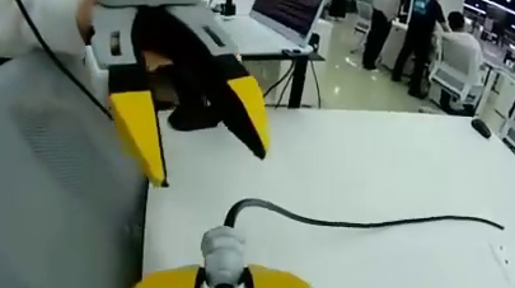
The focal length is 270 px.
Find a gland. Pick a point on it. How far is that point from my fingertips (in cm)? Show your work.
Where the fingertips would meet: at (235, 272), depth ~ 12.5 cm
Gland: at (221, 251), depth ~ 12.2 cm
Ahead = object depth - fingertip depth = 12.2 - 12.5 = -0.3 cm
Right of the fingertips ~ -0.7 cm
Down from the fingertips ~ -1.3 cm
Total distance = sqrt(ahead**2 + right**2 + down**2) = sqrt((-0.3)**2 + (-0.7)**2 + (-1.3)**2) = 1.5 cm
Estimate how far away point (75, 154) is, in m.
0.270
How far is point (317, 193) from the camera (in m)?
0.394
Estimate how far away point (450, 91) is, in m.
1.804
